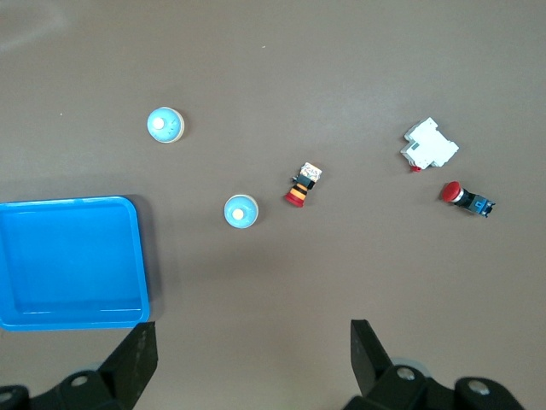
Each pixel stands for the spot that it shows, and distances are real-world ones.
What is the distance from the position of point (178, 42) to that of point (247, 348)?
60.4 cm

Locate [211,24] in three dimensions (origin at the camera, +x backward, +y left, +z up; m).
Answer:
(-0.583, 0.113, 0.323)

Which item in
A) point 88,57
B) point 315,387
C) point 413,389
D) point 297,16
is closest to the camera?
point 413,389

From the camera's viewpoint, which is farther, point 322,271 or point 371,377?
point 322,271

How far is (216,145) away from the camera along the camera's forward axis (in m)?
0.615

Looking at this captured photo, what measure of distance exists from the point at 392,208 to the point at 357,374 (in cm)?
51.4

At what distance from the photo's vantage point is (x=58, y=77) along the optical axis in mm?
618

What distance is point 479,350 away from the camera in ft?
2.094

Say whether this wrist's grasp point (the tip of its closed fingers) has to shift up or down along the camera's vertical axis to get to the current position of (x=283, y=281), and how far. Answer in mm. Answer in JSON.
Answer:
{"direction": "down", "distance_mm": 87}

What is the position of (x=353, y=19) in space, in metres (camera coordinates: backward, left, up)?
(-0.563, -0.135, 0.322)

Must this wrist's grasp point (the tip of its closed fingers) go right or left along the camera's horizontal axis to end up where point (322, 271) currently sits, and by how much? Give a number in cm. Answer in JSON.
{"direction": "right", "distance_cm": 10.2}

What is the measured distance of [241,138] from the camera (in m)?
0.610

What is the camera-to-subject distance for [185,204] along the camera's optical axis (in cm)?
63.8

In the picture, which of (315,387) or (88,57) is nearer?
(88,57)

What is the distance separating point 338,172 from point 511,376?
0.526 m

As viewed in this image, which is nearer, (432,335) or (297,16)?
(297,16)

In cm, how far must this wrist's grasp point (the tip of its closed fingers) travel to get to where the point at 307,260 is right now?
48.1

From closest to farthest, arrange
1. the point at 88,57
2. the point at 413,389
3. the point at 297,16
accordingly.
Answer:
the point at 413,389 < the point at 297,16 < the point at 88,57

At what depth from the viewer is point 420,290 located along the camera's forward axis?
629mm

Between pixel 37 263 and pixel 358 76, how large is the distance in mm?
735

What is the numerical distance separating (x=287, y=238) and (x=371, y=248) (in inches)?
6.33

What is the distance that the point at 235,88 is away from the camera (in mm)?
597

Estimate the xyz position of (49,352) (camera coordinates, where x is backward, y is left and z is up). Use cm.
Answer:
(-71.9, 49.6, -32.1)

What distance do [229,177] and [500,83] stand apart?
502 mm

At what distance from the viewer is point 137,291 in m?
0.670

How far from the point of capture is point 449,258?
2.017ft

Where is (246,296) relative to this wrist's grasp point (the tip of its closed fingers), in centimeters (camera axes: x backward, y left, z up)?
(-49.4, 4.7, -12.1)
